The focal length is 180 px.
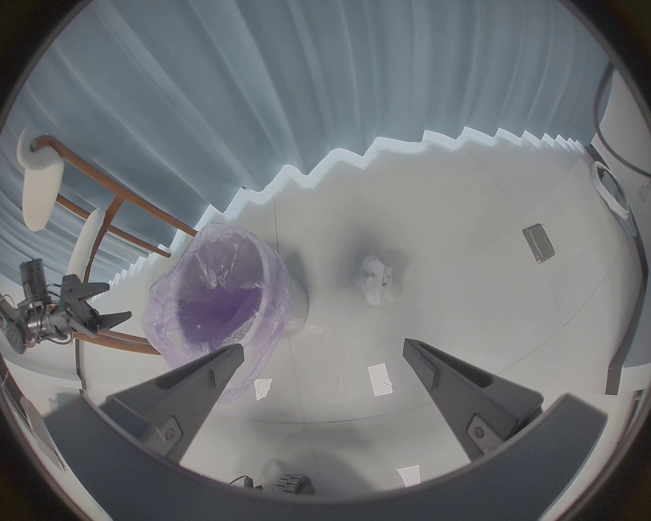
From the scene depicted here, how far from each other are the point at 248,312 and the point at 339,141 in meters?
0.645

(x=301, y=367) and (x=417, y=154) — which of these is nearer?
(x=301, y=367)

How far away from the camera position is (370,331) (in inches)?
15.70

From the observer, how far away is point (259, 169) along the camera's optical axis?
0.561 metres

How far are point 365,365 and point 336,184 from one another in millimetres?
566

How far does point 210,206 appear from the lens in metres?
0.717

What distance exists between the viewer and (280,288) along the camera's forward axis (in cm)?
25.2

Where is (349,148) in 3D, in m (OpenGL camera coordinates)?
(0.091, 0.419, -0.587)

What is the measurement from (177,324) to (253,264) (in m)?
0.200

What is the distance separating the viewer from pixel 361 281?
0.416 meters

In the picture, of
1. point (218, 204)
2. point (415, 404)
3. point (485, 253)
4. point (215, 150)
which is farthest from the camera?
point (218, 204)

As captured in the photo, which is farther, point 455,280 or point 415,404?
point 455,280

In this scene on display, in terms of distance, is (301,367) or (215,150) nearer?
(301,367)

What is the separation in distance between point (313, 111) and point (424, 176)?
16.71 inches

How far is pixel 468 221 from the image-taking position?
426 millimetres

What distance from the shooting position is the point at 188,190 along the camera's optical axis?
1.924 ft

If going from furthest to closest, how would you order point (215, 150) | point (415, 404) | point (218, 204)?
point (218, 204) → point (215, 150) → point (415, 404)

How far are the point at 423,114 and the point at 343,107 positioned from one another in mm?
275

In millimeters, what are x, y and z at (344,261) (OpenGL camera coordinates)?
(55, -2, -482)

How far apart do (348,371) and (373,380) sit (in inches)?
2.51

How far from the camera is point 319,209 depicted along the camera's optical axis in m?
0.569

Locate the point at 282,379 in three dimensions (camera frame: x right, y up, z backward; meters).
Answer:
(-0.112, -0.314, -0.403)

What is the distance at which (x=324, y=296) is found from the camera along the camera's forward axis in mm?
459
